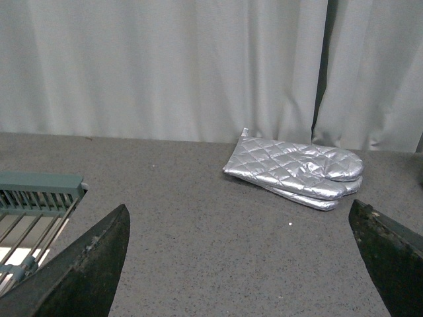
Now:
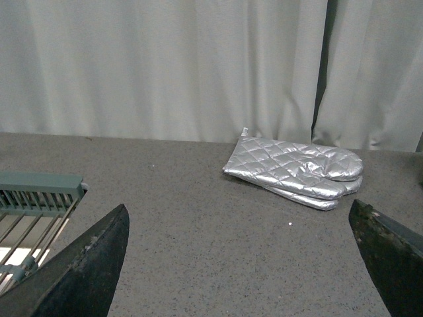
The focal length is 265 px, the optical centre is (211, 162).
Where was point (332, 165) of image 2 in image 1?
[332, 165]
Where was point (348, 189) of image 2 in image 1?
[348, 189]
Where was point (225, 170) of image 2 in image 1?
[225, 170]
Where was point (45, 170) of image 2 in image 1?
[46, 170]
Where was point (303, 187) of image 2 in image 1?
[303, 187]
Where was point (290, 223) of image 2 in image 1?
[290, 223]
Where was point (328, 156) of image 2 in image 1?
[328, 156]
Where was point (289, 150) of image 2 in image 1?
[289, 151]
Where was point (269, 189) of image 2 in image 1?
[270, 189]
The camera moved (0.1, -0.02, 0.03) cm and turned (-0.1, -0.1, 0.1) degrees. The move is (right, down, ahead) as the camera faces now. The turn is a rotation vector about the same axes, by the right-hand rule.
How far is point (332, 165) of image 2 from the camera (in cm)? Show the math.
Same point in image 1: (332, 165)
Lens distortion: small
Corrected for the turn = (332, 165) rotated by (0.1, 0.1, -0.1) degrees = (333, 164)
Disparity in x = 333 − 332 = 1 px, too small to triangulate
Depth by eye ≈ 51.7 cm
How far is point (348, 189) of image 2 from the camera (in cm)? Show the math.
Same point in image 1: (348, 189)
Lens distortion: small
Corrected for the turn = (348, 189) rotated by (0.1, 0.1, -0.1) degrees = (349, 188)
Disparity in x = 349 − 348 = 1 px, too small to triangulate
Depth by eye ≈ 48.6 cm
